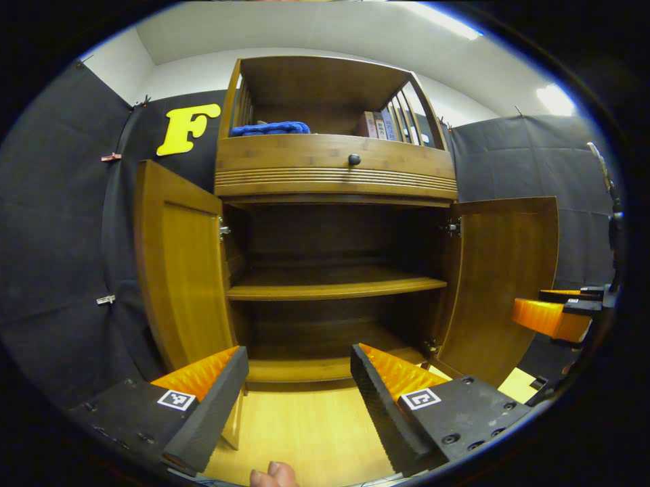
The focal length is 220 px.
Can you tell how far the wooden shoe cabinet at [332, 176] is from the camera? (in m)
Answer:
0.418
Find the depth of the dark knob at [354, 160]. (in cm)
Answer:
40.5
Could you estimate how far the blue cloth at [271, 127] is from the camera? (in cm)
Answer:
43.7
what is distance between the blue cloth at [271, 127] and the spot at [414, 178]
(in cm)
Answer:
35.9
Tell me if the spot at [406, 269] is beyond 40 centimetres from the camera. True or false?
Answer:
true
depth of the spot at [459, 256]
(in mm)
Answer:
462
